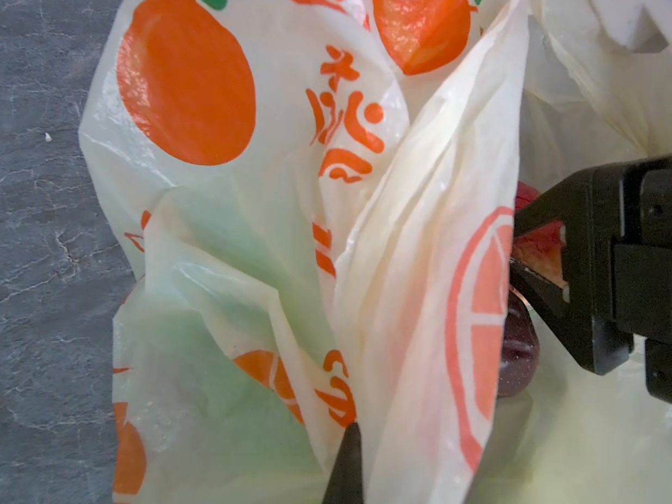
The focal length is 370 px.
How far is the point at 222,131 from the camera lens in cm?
11.4

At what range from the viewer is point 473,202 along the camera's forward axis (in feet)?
0.222

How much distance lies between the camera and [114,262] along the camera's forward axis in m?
0.183

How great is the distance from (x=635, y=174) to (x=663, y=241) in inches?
0.82

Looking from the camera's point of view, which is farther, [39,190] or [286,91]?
[39,190]

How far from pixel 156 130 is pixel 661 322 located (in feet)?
0.520

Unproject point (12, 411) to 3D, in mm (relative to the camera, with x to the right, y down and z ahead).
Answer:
(-129, 60, 162)

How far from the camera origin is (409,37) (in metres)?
0.086

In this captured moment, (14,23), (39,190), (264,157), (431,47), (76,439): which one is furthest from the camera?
(14,23)

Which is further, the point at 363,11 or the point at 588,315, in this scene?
the point at 588,315

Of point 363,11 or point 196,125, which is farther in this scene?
point 196,125

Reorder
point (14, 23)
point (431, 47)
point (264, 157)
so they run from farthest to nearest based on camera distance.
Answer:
point (14, 23), point (264, 157), point (431, 47)

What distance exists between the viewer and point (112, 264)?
0.183 meters

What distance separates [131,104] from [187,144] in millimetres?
19

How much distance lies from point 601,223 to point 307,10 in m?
0.104

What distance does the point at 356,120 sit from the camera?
0.084m

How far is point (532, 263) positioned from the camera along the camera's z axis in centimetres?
15.6

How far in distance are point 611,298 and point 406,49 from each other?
9.6 cm

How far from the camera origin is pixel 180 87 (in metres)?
0.111

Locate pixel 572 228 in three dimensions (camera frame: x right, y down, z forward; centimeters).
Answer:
(8.3, -0.8, 12.0)

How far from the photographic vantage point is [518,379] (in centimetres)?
14.6

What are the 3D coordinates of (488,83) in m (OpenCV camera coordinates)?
(0.032, -0.034, 0.074)
